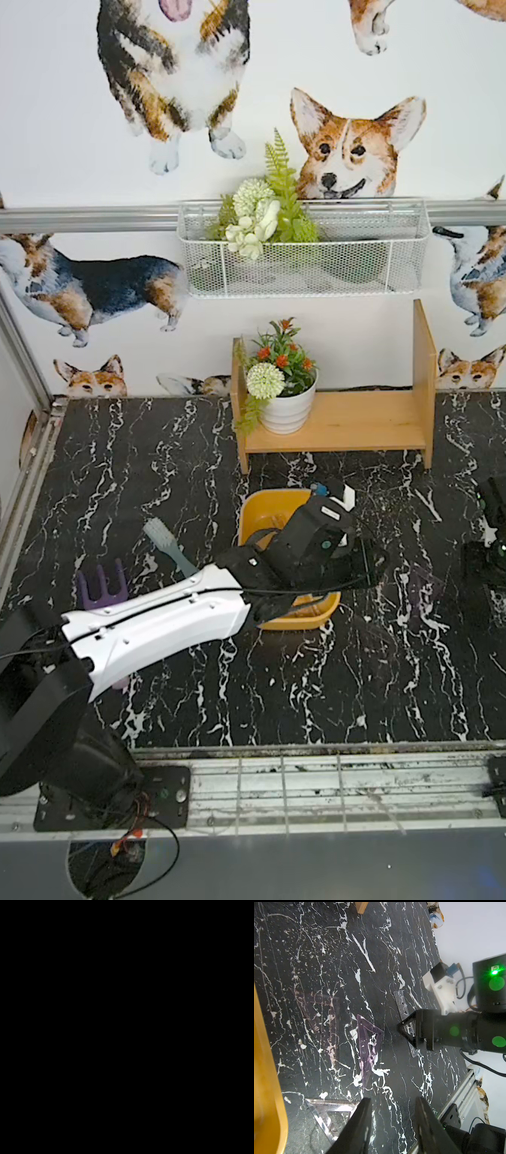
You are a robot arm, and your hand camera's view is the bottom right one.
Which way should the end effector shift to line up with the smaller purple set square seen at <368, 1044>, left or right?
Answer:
Left.
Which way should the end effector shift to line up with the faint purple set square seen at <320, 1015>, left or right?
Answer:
Left.
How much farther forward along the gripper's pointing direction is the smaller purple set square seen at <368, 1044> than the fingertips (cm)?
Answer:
16.4 cm.
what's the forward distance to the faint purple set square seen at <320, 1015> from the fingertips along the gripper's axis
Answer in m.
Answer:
0.141 m.
